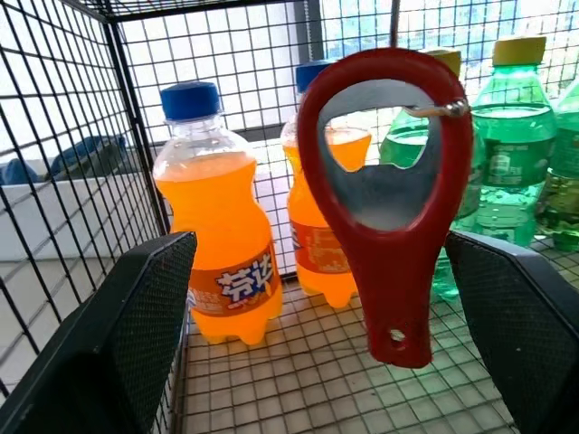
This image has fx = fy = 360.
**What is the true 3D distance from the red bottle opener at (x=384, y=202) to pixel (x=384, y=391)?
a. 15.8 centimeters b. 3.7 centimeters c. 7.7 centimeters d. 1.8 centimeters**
a.

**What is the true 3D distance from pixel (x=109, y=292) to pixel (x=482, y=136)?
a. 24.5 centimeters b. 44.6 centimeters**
a.

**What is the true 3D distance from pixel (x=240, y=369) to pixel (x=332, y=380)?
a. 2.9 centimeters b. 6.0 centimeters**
b.

